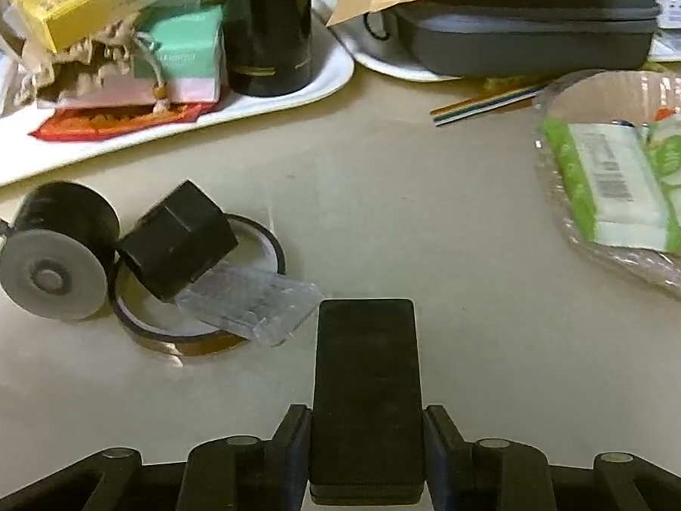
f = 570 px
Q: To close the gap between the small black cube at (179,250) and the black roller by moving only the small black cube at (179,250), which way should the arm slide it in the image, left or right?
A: Left.
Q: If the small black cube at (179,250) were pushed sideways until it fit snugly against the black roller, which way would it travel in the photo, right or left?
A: Left.
